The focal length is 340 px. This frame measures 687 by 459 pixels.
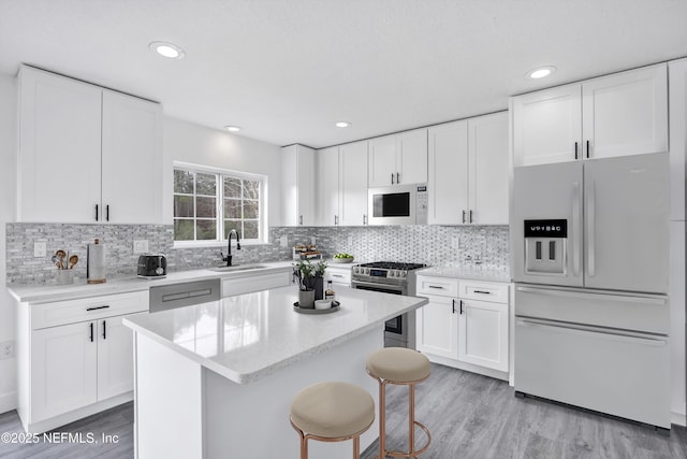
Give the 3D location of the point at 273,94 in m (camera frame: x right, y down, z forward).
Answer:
(-0.59, -1.13, 2.82)

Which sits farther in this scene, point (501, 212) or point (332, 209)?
point (332, 209)

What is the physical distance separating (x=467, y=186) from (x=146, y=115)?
3.06 m

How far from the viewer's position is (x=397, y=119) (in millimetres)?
3504

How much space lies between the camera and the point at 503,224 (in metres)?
3.22

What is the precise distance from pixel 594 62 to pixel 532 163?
78cm

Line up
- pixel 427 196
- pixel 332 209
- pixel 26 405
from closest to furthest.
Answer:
1. pixel 26 405
2. pixel 427 196
3. pixel 332 209

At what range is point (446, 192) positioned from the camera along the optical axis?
11.7ft

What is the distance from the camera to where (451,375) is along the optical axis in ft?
10.4

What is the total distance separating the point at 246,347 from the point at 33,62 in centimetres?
254

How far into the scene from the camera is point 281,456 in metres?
1.51

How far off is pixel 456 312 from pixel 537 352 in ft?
2.50

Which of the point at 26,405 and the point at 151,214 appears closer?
the point at 26,405

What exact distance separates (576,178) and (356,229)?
2795 millimetres

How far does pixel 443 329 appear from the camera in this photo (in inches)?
131

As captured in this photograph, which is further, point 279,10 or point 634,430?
point 634,430

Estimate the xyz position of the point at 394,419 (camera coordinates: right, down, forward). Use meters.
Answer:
(0.36, 1.35, 2.40)

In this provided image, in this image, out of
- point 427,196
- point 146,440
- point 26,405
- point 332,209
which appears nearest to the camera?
point 146,440

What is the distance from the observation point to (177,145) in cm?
349

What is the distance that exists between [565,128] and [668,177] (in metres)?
0.75

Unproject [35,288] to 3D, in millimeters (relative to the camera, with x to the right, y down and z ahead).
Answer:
(-2171, 417, 2387)

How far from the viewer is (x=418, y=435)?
223 centimetres

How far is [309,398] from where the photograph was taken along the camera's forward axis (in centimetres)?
132
